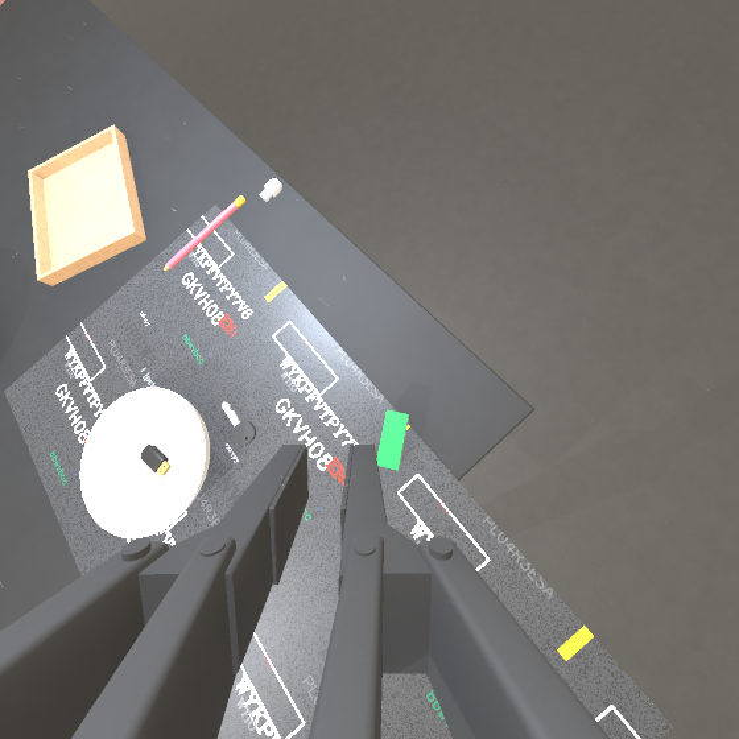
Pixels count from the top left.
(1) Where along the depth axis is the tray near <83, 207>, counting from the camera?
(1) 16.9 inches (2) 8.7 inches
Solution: 1
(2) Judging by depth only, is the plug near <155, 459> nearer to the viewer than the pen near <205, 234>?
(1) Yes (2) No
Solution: 1
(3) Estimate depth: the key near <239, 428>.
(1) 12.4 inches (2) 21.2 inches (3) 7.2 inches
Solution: 1
